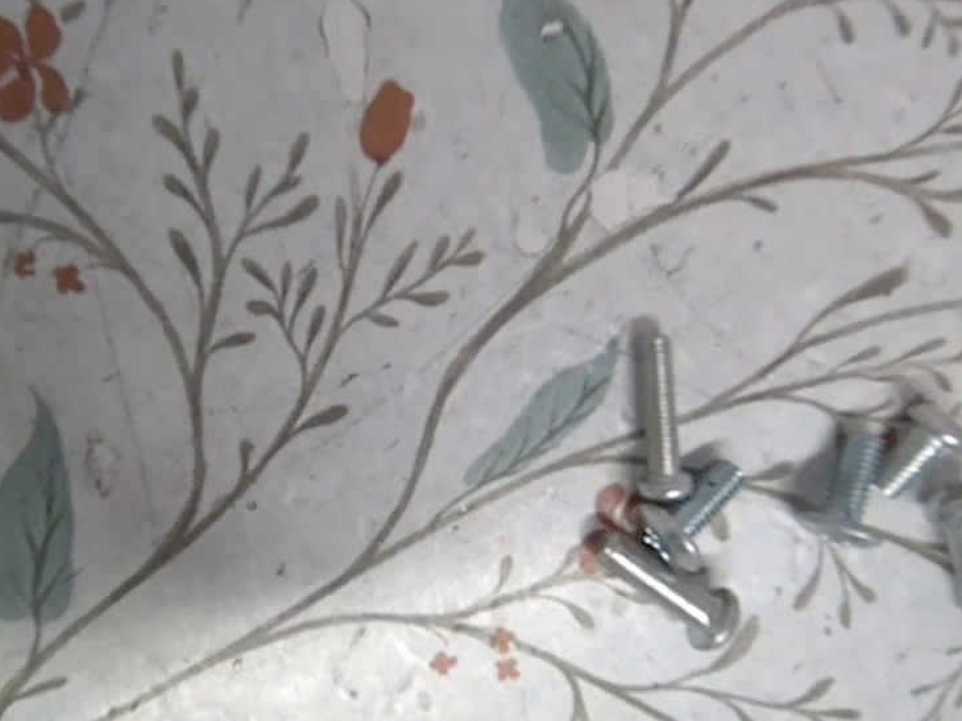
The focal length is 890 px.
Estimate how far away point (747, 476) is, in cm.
13.2
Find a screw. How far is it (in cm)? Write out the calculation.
Location: (695, 604)
Edge pixels: (619, 534), (731, 637)
Apparent span = sqrt((731 - 619)^2 + (637 - 534)^2) = 152 px
True span: about 2.3 cm
Distance = focal length * true span / apparent span = 890 * 2.3 / 152 = 13.5 cm
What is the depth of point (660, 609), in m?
0.137
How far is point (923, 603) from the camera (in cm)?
14.1
